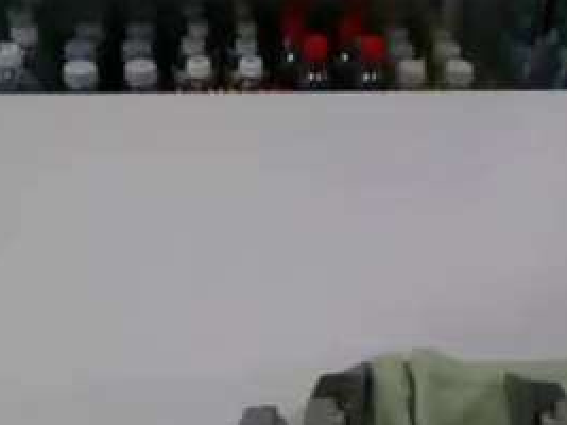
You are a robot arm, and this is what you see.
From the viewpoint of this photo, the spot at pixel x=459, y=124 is 0.388 meters away.
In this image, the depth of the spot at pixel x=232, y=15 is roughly 1.070 meters.
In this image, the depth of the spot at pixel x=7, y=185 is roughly 0.336 meters.
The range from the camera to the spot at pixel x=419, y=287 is 0.280 meters.
